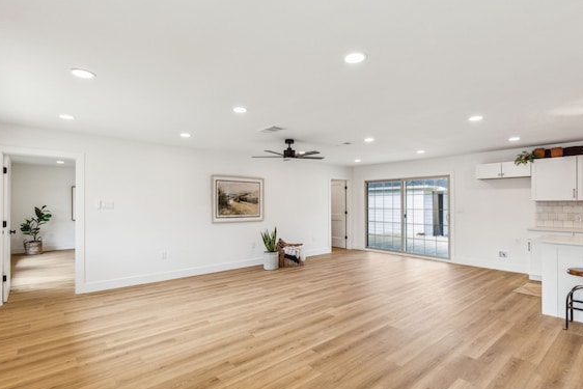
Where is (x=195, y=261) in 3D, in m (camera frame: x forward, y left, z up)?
(5.89, 1.83, -1.29)

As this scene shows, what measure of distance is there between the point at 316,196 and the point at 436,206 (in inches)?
112

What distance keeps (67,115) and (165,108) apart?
131 cm

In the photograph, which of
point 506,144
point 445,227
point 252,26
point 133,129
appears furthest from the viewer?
point 445,227

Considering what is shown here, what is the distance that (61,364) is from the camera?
2.56 m

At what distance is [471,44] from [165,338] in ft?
11.8

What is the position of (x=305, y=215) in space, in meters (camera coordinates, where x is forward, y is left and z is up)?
(7.79, -0.35, -0.52)

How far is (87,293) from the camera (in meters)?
4.65

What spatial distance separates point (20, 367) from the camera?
2521mm

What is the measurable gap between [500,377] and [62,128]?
18.8ft

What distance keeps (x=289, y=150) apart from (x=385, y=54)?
9.46ft

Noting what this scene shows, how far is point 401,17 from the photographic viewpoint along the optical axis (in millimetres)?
1805

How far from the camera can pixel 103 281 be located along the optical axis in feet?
15.8

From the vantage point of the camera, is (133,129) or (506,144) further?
(506,144)

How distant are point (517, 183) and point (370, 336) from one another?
16.3ft

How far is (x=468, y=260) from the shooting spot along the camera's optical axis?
22.1ft

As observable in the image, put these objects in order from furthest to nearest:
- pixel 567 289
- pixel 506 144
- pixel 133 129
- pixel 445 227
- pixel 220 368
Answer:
pixel 445 227, pixel 506 144, pixel 133 129, pixel 567 289, pixel 220 368

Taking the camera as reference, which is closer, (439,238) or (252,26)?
(252,26)

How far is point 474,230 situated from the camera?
6667 millimetres

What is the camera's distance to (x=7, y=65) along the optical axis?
2425 millimetres

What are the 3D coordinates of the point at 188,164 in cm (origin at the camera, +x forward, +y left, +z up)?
(584, 193, 56)

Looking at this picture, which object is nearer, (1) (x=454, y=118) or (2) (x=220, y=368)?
(2) (x=220, y=368)

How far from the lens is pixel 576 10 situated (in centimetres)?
175
